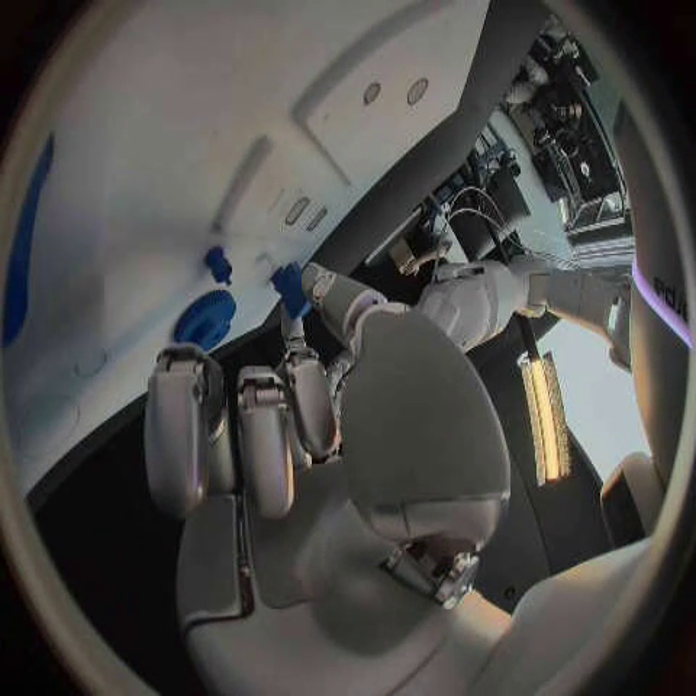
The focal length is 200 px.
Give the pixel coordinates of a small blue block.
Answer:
[290, 284]

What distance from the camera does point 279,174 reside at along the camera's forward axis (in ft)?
0.31

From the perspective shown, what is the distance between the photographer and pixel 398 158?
180 mm

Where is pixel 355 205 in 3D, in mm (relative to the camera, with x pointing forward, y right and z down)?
(221, 18, -143)

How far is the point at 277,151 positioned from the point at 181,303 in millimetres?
107

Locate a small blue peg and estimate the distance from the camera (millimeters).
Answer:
(219,264), 109 millimeters

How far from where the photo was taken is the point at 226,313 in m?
0.16

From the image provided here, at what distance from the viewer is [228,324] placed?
6.57 inches

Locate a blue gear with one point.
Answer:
(208, 321)

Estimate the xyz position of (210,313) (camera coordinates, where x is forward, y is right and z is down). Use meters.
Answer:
(0.138, -0.107, -0.022)

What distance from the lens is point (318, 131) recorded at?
0.275ft

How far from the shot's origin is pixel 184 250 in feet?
0.28

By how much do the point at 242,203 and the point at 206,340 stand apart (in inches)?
4.07

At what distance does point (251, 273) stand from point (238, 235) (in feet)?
0.19

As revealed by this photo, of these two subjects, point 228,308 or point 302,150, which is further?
point 228,308

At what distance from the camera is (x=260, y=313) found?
280 millimetres

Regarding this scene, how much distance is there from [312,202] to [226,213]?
7.6cm

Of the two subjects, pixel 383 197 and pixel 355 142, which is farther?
pixel 383 197

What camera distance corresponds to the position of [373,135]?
0.379 ft

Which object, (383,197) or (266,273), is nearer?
(266,273)
